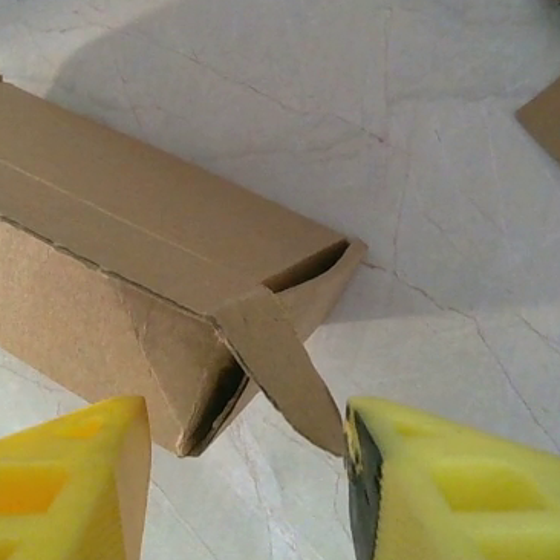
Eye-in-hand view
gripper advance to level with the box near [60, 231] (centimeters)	3.8
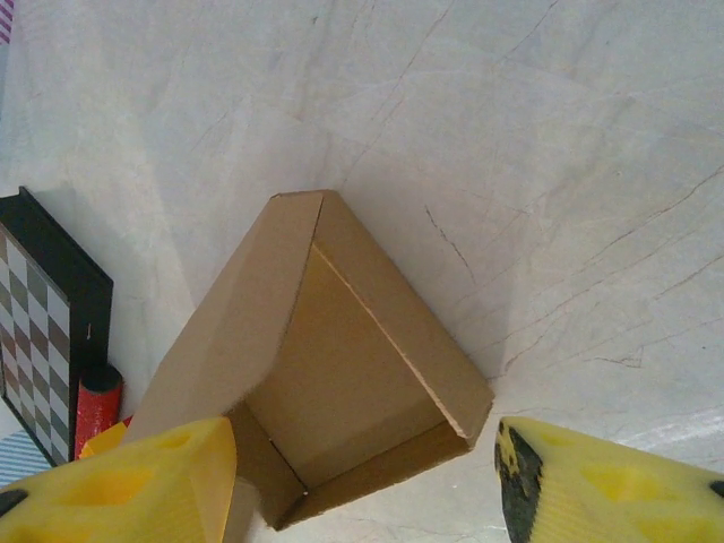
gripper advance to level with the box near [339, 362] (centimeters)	15.7
